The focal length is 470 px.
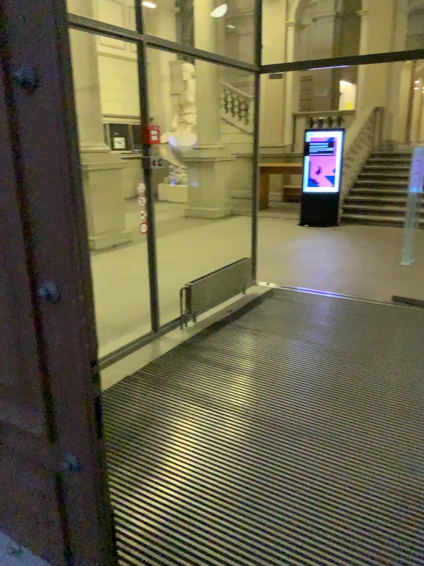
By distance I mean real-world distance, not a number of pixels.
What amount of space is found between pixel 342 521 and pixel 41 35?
2.10 metres

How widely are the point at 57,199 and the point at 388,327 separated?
144 inches

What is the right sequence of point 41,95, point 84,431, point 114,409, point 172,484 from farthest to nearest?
point 114,409 → point 172,484 → point 84,431 → point 41,95

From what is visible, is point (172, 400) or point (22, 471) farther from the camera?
point (172, 400)

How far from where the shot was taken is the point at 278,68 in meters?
4.78

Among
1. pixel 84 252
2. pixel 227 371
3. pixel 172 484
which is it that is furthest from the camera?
pixel 227 371

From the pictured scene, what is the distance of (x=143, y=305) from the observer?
15.5 feet

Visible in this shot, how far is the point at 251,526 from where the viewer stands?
202cm

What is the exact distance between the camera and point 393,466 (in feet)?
7.81

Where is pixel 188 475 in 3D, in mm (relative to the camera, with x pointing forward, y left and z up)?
(2338, 116, -988)

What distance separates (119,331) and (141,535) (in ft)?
7.45

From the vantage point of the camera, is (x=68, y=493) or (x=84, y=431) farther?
(x=68, y=493)

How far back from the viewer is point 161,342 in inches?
153

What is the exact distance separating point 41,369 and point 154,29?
10.4 ft

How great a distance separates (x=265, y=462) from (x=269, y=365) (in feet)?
3.69

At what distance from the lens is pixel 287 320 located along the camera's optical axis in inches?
171

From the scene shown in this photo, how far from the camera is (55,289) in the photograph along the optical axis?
1.23 m

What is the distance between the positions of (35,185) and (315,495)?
1.86 m

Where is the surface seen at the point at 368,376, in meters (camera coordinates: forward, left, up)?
(3.29, -1.11, -0.69)

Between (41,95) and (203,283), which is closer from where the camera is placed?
(41,95)

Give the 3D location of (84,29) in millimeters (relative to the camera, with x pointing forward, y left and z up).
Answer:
(3023, 819, 1595)

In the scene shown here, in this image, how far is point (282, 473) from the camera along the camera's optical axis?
2344mm

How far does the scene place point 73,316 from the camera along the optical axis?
1225 mm
